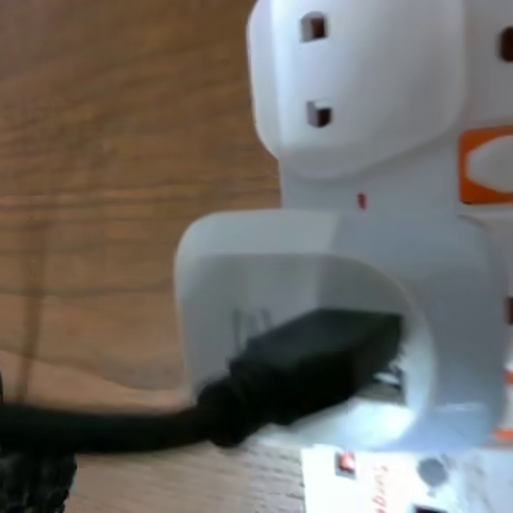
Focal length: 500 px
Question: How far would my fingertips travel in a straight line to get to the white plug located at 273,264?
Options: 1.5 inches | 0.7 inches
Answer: 1.5 inches

